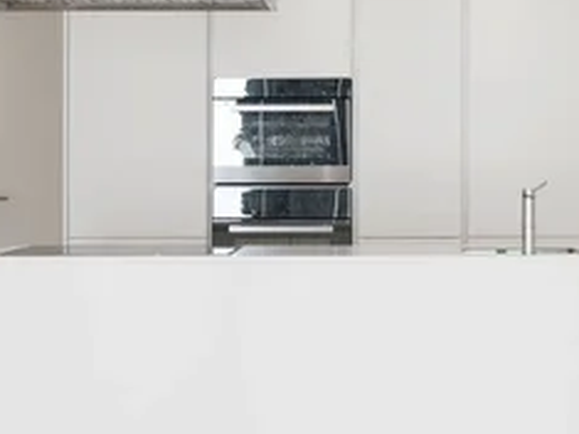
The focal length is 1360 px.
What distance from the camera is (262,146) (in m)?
5.78

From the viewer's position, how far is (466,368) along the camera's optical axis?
4.17 m

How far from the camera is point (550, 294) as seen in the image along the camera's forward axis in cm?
414

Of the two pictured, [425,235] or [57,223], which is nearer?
[425,235]

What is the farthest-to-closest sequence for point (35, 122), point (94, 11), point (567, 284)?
point (35, 122)
point (94, 11)
point (567, 284)

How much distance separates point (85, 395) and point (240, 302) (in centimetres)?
55

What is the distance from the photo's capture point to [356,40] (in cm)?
572

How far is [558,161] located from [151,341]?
2250 mm

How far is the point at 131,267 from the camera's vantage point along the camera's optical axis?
165 inches

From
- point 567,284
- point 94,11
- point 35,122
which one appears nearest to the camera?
point 567,284

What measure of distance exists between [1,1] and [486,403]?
2207 millimetres

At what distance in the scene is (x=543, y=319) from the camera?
13.6 ft

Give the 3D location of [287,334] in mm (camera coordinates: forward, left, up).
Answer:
(4185, 6, -357)

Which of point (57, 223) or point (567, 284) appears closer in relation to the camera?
point (567, 284)

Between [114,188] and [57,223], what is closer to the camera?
[114,188]

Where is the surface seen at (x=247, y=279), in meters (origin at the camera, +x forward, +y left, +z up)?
(4.18, 0.13, -0.19)

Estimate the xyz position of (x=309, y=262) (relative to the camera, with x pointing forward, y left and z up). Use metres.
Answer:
(4.18, -0.06, -0.14)

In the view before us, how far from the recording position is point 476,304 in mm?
4159

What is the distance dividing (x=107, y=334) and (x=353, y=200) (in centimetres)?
180

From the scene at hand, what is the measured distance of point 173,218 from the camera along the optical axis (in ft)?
19.0

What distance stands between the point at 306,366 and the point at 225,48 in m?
1.99

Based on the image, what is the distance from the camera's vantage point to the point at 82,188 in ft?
19.0

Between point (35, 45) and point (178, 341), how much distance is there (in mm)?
4097
